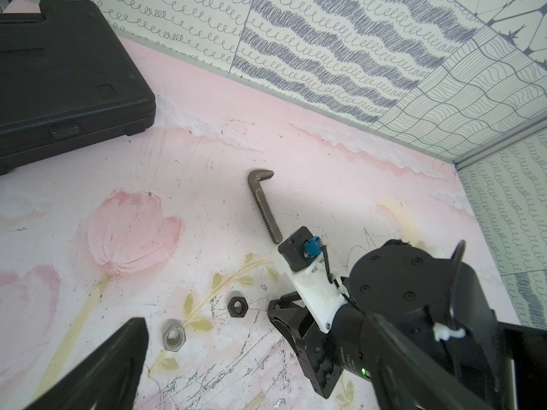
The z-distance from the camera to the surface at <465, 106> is 26 in.
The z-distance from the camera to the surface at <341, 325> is 9 in.
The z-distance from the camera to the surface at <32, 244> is 10 in.
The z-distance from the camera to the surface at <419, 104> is 26 in.
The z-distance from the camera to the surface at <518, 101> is 26 in.
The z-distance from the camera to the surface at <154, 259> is 12 in.
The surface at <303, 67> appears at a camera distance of 21 in.
